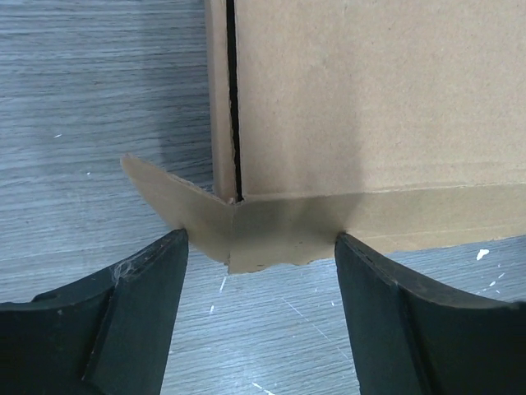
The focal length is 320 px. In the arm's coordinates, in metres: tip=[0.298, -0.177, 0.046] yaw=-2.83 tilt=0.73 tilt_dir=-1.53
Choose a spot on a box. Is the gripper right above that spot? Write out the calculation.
Box: at (370, 117)
Going straight down, the gripper lands at: (258, 235)
Error right in the image ≈ 0.033 m
Error up in the image ≈ 0.053 m
Image right, in the arm's axes = (cos(yaw), sin(yaw)) = (cos(-2.83), sin(-2.83)) = (-0.952, -0.307)
Image up, in the arm's axes = (-sin(yaw), cos(yaw)) = (0.307, -0.952)
Move = error right · image right + error up · image up = 0.033 · (-0.952, -0.307) + 0.053 · (0.307, -0.952) = (-0.015, -0.061) m
Goal = tip + move = (0.298, -0.177) + (-0.015, -0.061) = (0.283, -0.238) m
Distance to move = √((-0.015)² + (-0.061)²) = 0.063 m
Lined up (within 0.02 m)? 0.063 ≥ 0.02, so no
